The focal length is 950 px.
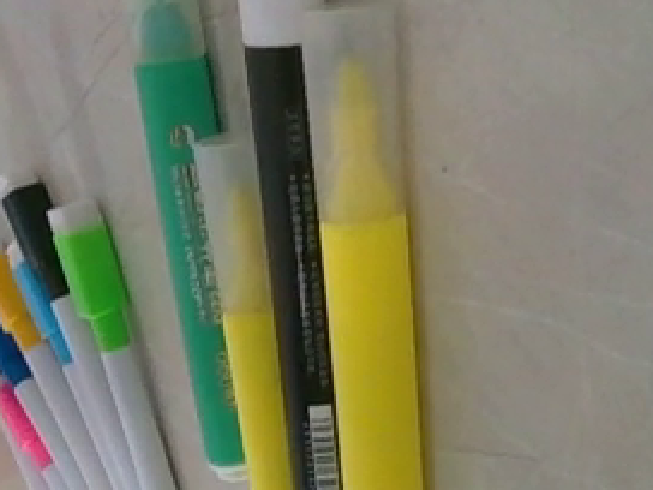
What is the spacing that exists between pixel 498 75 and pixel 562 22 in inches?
0.55

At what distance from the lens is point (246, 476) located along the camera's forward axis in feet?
0.722

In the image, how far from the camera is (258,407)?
0.198m

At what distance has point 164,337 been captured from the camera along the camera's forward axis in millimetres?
252

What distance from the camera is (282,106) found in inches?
6.39

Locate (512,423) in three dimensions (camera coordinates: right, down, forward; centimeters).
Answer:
(3.2, 3.1, 16.1)

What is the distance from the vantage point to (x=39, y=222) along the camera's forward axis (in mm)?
279

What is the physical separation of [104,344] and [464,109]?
0.485 feet

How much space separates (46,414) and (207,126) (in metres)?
0.170

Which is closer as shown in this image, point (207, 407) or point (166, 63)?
point (166, 63)

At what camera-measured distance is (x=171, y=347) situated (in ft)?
0.821

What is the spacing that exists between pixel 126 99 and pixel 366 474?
11.0cm

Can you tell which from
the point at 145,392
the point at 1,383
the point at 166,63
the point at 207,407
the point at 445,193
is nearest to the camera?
the point at 445,193

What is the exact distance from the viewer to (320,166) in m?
0.161

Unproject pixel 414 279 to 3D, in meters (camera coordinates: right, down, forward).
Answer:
(0.016, 0.006, 0.170)

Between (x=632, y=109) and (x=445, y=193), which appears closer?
(x=632, y=109)

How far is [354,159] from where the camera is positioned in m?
0.158

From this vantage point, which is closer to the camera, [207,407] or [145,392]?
[207,407]

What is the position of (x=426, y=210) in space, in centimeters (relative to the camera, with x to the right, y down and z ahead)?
(1.7, -0.6, 16.2)

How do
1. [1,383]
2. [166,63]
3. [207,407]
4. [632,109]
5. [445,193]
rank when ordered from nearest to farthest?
[632,109]
[445,193]
[166,63]
[207,407]
[1,383]

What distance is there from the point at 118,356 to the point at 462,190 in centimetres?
13.9

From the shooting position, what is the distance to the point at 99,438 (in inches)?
11.33

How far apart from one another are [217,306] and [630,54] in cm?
10.9
